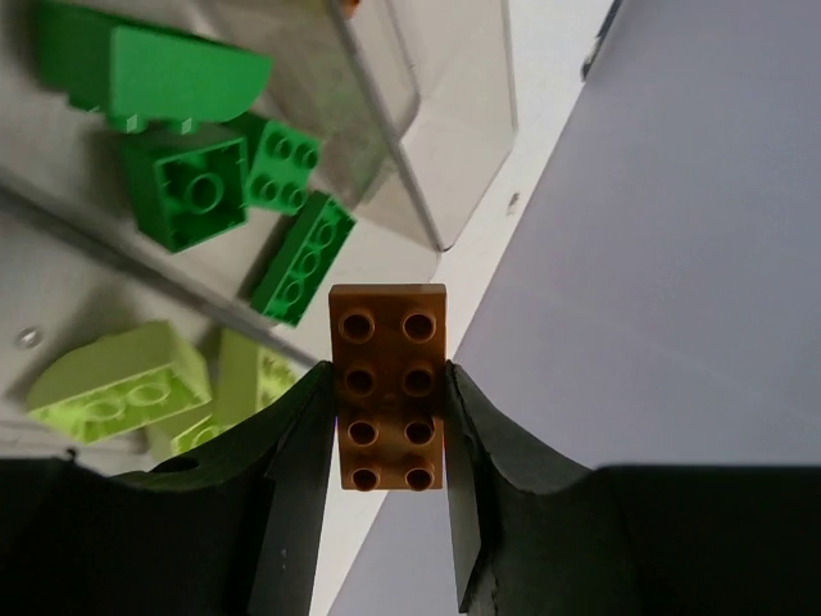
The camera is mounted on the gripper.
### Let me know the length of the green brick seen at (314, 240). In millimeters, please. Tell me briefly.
About 63 millimetres.

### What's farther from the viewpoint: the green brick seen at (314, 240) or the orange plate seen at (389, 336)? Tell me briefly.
The green brick is further.

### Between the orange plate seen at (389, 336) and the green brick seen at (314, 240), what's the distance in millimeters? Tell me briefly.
Straight line: 119 millimetres.

